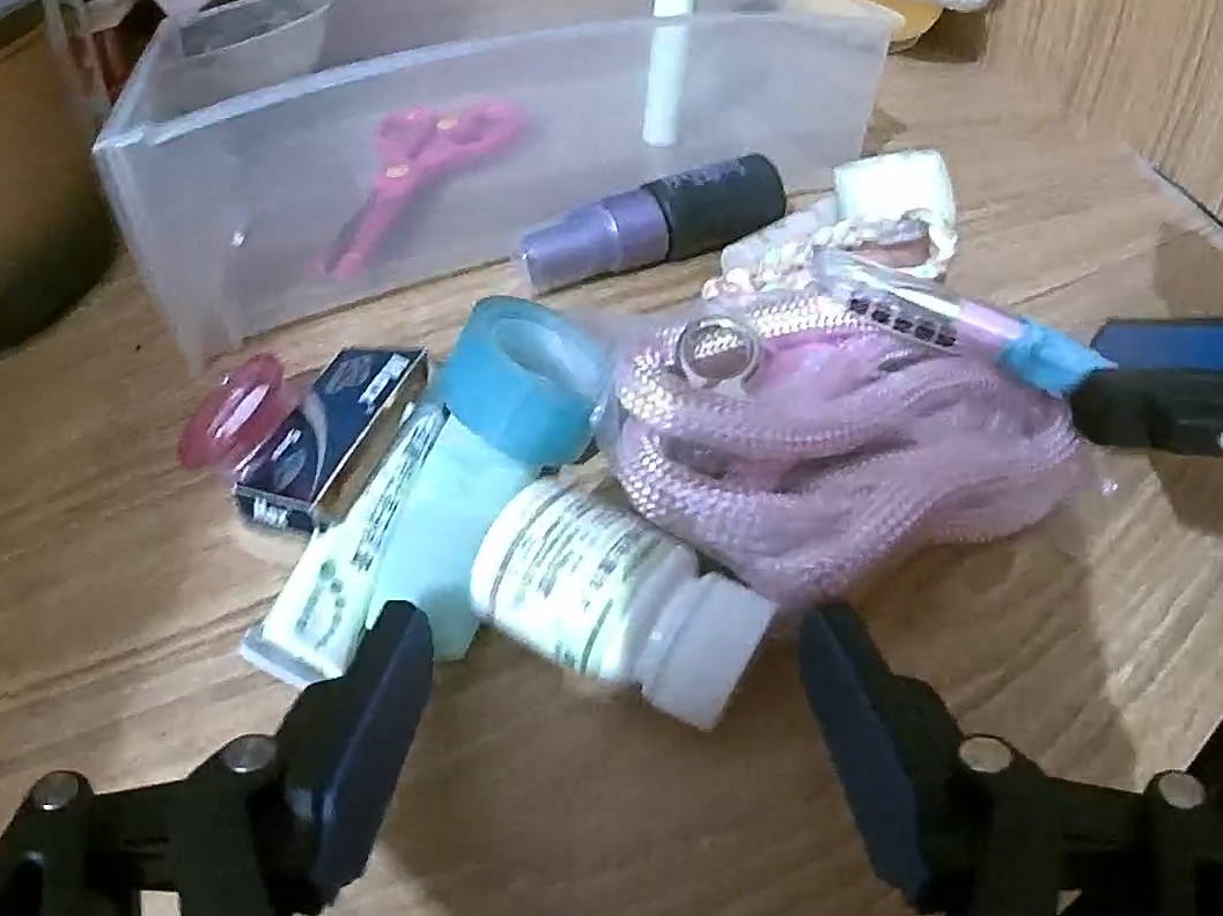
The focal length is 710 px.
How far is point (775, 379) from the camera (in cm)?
14.8
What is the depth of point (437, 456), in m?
0.147
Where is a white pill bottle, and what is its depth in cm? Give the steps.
Location: (609, 589)
Edge pixels: (490, 528), (743, 674)
Size in the image = √((743 − 490)² + (674 − 528)²) = 292 px
True size ≈ 4.9 cm
Distance = focal length × true size ÷ size in the image = 710 × 4.9 ÷ 292 = 11.9 cm
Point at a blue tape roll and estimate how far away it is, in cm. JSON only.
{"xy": [528, 381], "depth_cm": 13.9}
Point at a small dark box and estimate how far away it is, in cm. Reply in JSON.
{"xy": [337, 438], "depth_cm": 14.0}
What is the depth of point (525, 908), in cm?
9.9
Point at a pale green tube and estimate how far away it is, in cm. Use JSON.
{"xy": [354, 543], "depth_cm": 13.3}
